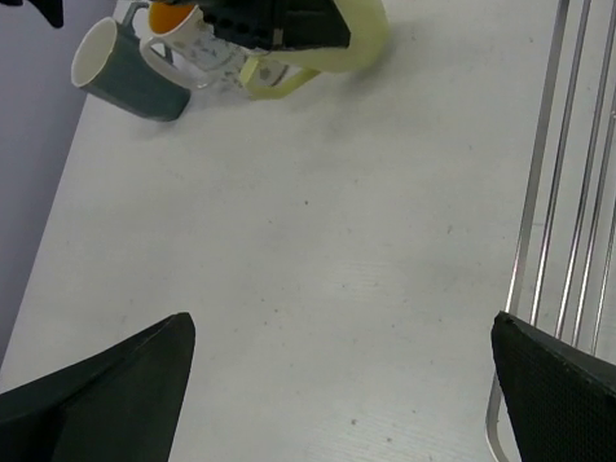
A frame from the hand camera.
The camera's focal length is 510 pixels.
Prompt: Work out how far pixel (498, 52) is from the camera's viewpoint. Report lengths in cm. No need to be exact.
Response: 39 cm

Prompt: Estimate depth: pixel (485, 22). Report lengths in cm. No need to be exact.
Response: 41 cm

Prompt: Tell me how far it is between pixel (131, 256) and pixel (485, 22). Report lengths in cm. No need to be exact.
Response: 46 cm

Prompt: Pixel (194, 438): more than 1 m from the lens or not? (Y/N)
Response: N

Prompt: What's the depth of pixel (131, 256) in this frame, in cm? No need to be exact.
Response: 62 cm

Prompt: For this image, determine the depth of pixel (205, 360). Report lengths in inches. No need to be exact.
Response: 19 in

